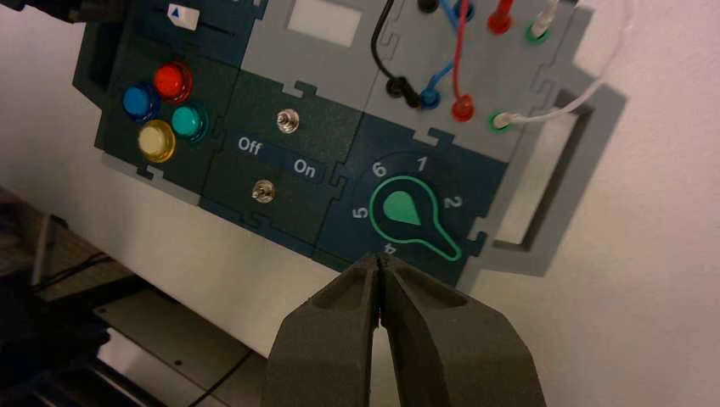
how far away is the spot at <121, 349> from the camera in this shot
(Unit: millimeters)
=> 507 mm
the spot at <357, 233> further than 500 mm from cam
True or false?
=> False
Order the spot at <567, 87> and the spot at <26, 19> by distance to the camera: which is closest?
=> The spot at <567, 87>
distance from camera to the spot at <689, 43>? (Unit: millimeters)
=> 269 mm
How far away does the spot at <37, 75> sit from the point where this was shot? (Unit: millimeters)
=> 423 mm
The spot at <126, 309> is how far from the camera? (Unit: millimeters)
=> 555 mm
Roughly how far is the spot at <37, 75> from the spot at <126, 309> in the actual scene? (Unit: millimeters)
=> 342 mm
